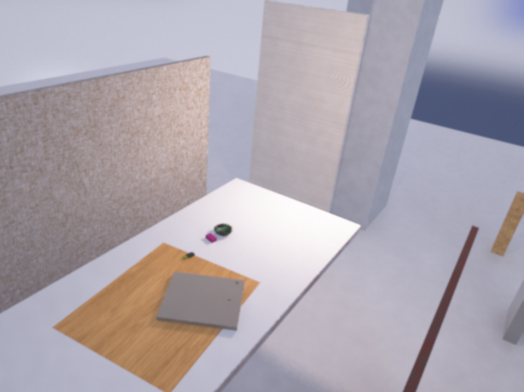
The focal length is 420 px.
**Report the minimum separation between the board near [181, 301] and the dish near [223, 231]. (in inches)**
8.0

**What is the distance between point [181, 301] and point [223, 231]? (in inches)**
13.8

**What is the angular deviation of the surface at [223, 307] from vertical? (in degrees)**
90

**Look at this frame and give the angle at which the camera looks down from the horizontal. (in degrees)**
29

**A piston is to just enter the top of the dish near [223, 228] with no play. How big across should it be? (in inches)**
2.1

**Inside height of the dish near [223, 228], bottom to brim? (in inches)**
0.5

